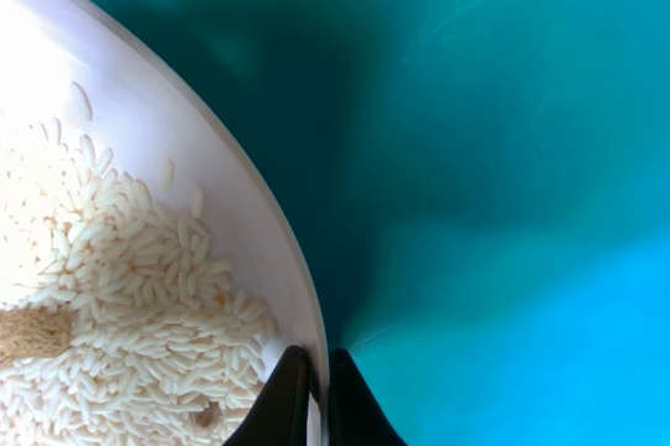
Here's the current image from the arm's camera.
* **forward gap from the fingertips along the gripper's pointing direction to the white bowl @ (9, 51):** 1.4 cm
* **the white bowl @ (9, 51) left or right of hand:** Left
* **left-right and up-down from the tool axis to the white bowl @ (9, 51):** Left 5.9 cm, up 6.8 cm
